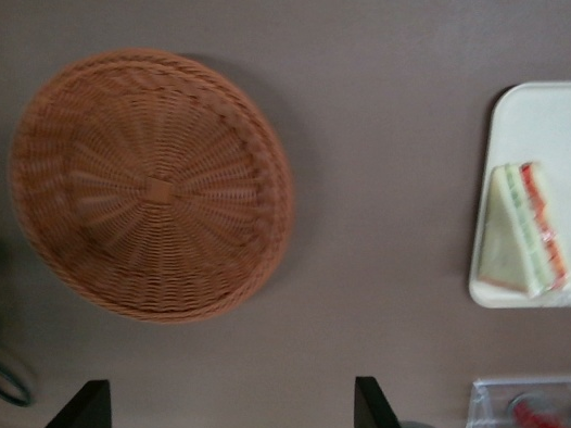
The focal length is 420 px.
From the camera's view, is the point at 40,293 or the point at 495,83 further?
the point at 40,293

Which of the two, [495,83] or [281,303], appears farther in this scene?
[281,303]

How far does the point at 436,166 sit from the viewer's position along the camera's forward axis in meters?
0.474

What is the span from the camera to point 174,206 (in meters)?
0.488

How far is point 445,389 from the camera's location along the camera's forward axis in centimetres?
57.5

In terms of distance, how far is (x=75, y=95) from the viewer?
428 mm

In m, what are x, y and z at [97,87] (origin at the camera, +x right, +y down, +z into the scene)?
(-0.188, -0.126, 0.425)

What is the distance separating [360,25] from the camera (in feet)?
1.407

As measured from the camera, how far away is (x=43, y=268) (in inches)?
21.03

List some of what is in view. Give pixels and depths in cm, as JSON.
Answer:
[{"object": "basket", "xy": [149, 184], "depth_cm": 48.0}, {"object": "sandwich", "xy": [523, 235], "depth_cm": 42.8}]

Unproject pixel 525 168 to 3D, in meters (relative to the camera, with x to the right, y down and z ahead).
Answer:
(0.268, -0.050, 0.463)

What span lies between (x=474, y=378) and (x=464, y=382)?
16 mm

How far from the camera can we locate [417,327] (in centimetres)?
54.4

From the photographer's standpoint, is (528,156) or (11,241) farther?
(11,241)

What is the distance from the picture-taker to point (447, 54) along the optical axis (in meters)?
0.435

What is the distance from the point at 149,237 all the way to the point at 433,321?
373 millimetres

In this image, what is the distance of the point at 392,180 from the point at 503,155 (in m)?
0.125

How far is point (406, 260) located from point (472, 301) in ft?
0.351
